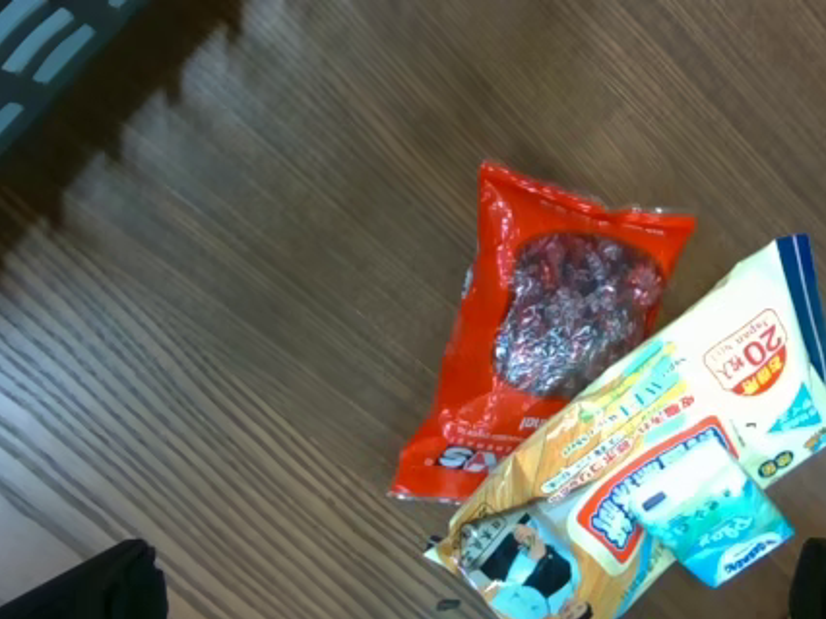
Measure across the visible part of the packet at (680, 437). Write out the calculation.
True size ≈ 20.1 cm
Endpoints: (490, 602), (821, 317)
Apparent size = √((821 − 490)² + (602 − 317)²) = 437 px
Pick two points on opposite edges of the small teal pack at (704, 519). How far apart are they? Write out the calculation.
True size ≈ 4.9 cm
Endpoints: (671, 548), (751, 480)
Apparent size = √((751 − 671)² + (548 − 480)²) = 105 px
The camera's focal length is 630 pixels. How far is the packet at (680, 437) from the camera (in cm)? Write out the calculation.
Depth = focal length × true size ÷ apparent size = 630 × 20.1 ÷ 437 = 29.0 cm
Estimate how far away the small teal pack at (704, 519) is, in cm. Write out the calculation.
Depth = focal length × true size ÷ apparent size = 630 × 4.9 ÷ 105 = 29.4 cm
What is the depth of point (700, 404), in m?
0.285
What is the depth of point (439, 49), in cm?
28.3
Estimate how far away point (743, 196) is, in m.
0.323
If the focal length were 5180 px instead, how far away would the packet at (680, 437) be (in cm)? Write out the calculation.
Depth = focal length × true size ÷ apparent size = 5180 × 20.1 ÷ 437 = 238.3 cm
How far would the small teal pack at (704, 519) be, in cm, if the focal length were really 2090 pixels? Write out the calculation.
Depth = focal length × true size ÷ apparent size = 2090 × 4.9 ÷ 105 = 97.5 cm
